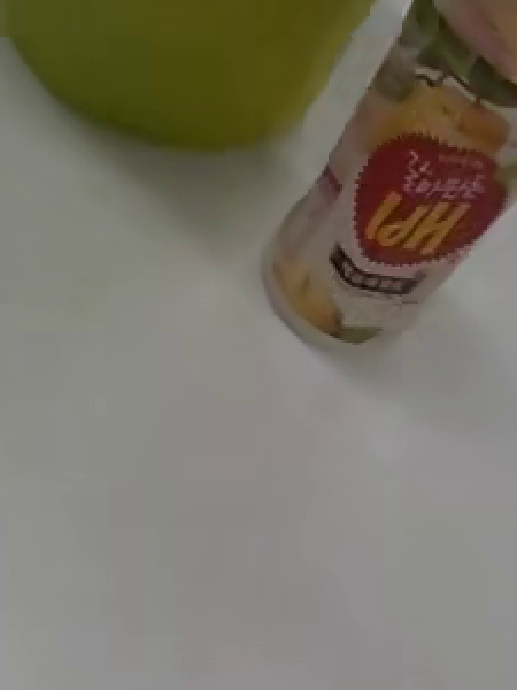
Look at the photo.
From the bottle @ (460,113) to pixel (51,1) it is 18 cm.
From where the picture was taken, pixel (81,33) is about 37 cm away.
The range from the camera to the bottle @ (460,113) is 28 cm.
